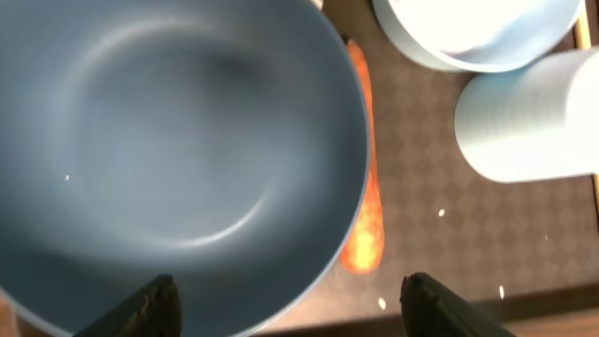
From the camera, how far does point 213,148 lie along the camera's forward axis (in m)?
0.223

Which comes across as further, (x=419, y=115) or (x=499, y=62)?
(x=419, y=115)

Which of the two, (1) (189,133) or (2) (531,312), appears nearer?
(1) (189,133)

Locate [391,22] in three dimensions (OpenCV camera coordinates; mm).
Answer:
(50, -80, 204)

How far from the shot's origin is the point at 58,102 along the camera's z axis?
20.2cm

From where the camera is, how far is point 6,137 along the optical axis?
0.185 metres

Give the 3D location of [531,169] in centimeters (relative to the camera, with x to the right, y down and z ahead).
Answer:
(12.8, 0.1, 20.9)

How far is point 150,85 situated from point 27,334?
16.0 centimetres

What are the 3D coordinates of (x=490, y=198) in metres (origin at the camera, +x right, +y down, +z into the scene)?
(0.125, 0.020, 0.248)

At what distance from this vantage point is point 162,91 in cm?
21.9

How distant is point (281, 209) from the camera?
0.225 meters

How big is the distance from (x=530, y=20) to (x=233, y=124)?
0.181 m

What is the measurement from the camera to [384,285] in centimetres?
23.8

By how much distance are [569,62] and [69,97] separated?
260 millimetres

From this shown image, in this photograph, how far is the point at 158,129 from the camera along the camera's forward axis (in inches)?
8.62

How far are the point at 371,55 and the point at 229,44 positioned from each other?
0.291 feet

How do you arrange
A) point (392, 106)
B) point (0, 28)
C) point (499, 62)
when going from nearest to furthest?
1. point (0, 28)
2. point (499, 62)
3. point (392, 106)

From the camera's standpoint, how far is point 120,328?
69 millimetres

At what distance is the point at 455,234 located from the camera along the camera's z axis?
0.803 feet

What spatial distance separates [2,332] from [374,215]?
223mm

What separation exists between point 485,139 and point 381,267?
0.325 ft

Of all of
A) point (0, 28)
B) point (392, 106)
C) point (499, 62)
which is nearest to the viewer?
point (0, 28)

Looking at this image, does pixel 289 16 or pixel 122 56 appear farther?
pixel 122 56
